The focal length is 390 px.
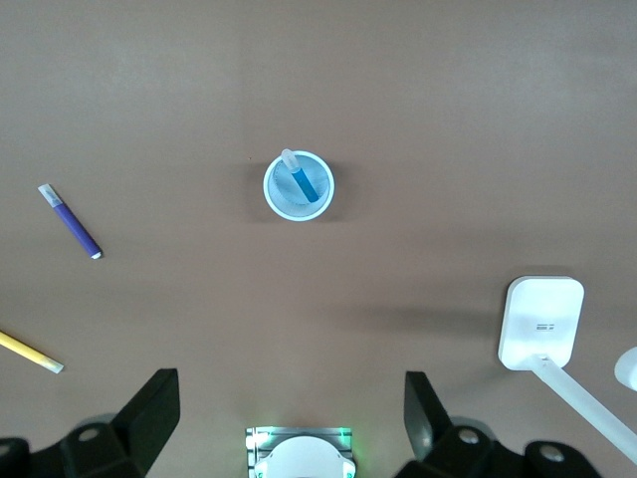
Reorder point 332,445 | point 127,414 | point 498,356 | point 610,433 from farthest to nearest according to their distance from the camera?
point 332,445
point 498,356
point 610,433
point 127,414

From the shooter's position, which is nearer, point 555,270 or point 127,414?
point 127,414

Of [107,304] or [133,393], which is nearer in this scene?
[107,304]

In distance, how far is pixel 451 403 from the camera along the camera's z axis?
0.696 meters

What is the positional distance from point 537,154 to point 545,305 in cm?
24.2

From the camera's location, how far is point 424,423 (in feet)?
0.388

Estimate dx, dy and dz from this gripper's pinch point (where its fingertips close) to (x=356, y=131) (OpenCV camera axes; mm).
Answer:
(64, -220, 406)

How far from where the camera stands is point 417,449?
0.127 metres

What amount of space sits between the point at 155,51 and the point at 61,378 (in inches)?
22.88

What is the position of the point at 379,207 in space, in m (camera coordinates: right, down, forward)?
(0.091, -0.051, 0.599)

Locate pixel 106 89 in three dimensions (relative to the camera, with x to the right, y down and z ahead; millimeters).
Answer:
(-311, -219, 553)

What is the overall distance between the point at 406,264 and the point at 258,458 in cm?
46.6

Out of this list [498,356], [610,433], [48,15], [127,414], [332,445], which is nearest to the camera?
[127,414]

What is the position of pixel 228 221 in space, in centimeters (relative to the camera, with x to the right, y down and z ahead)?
(-14.5, -3.0, 60.5)

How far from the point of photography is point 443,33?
534 millimetres

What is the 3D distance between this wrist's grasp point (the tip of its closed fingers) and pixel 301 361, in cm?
53.1

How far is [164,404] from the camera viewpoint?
13.6cm

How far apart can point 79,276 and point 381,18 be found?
61.4 centimetres

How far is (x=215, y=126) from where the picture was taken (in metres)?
0.567

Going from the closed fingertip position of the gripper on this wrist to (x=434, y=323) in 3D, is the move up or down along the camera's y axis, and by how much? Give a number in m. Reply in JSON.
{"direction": "down", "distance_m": 0.080}

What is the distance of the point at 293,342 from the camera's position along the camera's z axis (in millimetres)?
661

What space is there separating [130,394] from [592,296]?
32.35 inches

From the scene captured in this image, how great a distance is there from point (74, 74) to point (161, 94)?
0.126 m

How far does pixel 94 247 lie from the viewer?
0.608 metres

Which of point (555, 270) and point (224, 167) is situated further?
point (555, 270)

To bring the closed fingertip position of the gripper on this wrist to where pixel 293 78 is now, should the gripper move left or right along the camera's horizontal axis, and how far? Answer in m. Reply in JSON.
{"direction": "left", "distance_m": 0.029}

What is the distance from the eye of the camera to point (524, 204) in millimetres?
598
